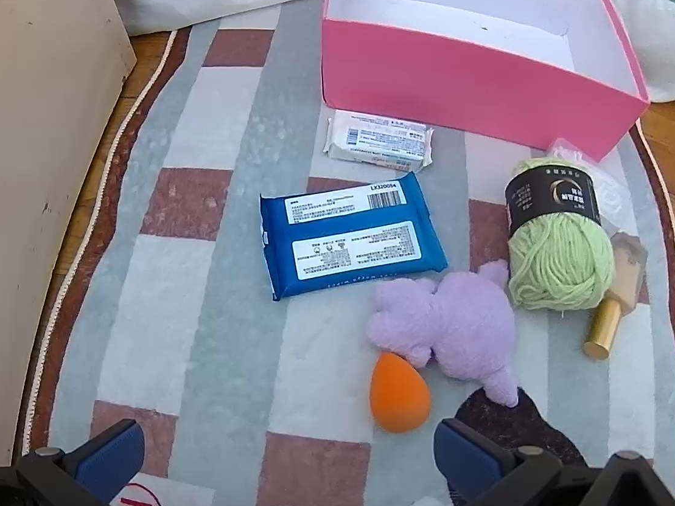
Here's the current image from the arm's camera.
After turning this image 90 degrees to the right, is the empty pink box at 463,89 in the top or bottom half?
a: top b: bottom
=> b
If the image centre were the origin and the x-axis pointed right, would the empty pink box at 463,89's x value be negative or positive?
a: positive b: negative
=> a
